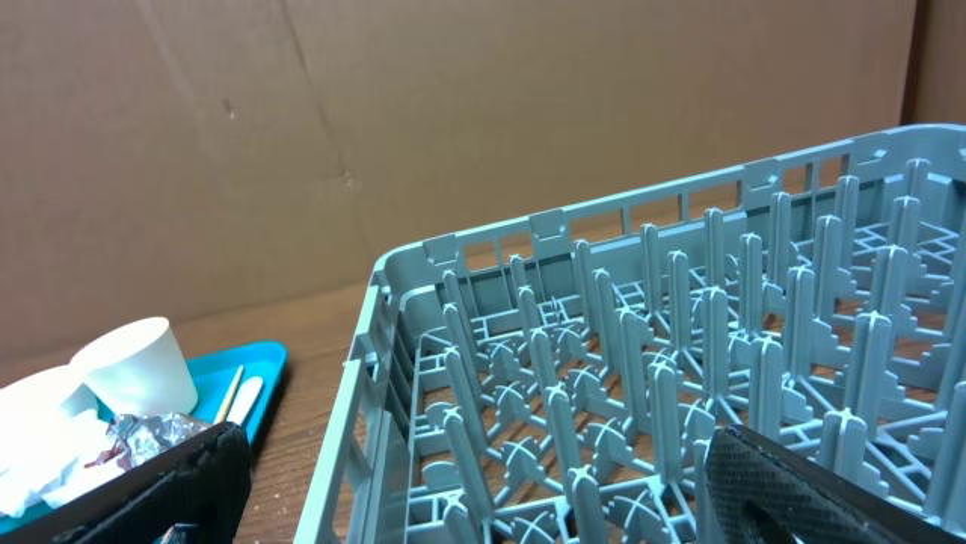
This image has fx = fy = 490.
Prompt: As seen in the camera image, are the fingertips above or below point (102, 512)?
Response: Above

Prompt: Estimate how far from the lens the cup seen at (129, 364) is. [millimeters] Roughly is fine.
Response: 388 mm

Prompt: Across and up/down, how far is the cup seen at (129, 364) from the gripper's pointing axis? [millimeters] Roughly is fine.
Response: Left 282 mm / down 159 mm

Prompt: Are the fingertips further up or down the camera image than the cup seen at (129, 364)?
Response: Down

